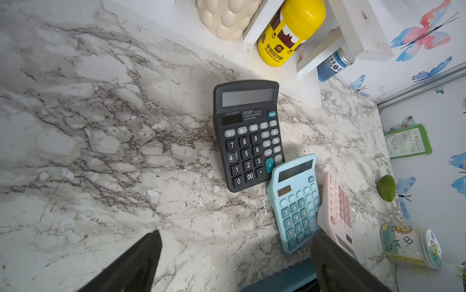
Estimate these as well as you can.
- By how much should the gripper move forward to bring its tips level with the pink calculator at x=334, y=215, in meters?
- 0.158 m
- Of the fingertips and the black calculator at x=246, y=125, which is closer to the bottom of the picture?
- the fingertips
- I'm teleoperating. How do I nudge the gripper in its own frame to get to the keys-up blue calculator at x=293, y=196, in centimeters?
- right 10.5 cm; down 11.5 cm; forward 16.3 cm
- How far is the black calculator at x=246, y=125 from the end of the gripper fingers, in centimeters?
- 17.5 cm
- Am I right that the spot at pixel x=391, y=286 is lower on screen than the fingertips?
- yes
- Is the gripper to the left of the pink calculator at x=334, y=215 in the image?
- yes
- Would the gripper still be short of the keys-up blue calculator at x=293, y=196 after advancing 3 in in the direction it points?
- yes
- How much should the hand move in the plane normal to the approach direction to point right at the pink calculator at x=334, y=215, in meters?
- right 0.185 m; down 0.154 m
